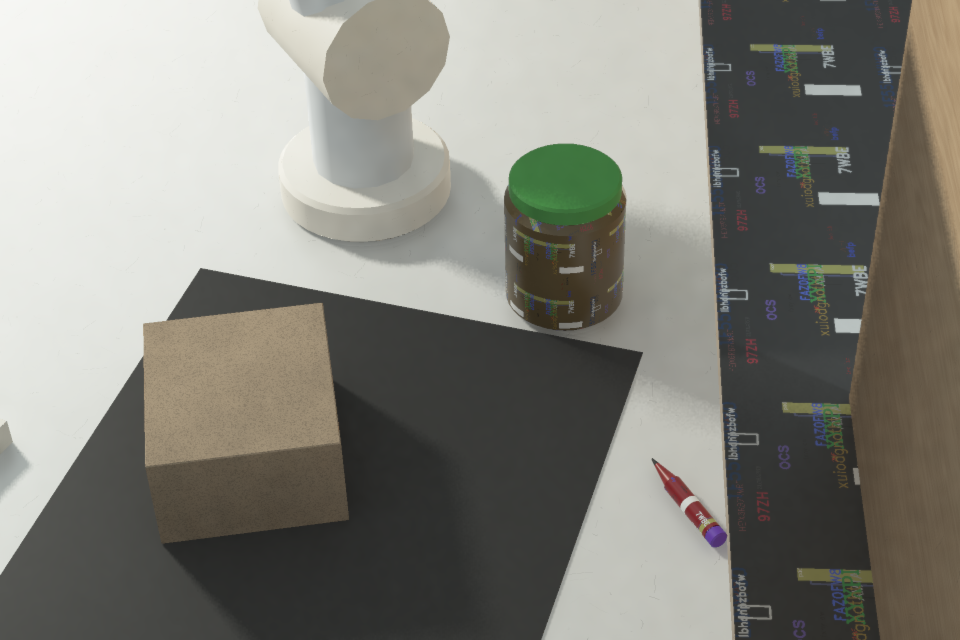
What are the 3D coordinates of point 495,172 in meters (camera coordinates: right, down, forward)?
(0.013, -0.123, 1.507)

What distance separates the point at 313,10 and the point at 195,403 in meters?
0.318

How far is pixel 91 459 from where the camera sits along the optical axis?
126.9 cm

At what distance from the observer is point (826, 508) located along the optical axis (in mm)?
2173

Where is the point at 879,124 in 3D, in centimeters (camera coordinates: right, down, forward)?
(61.0, -29.8, 275.1)

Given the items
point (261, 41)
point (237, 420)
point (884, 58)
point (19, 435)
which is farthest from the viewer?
point (884, 58)

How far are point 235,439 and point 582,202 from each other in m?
0.304

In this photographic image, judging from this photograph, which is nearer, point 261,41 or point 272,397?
point 272,397

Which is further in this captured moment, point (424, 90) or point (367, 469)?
point (424, 90)

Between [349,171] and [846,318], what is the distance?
1.168 m

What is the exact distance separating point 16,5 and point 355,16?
0.548 meters

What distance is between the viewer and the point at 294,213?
145.3 centimetres

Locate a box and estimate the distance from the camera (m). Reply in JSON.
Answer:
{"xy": [241, 423], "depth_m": 1.186}

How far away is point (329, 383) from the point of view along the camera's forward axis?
3.976 ft

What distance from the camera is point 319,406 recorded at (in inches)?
47.08

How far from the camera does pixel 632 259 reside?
141.9 centimetres

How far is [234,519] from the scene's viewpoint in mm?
1203

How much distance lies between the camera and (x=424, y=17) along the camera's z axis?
134.0 centimetres
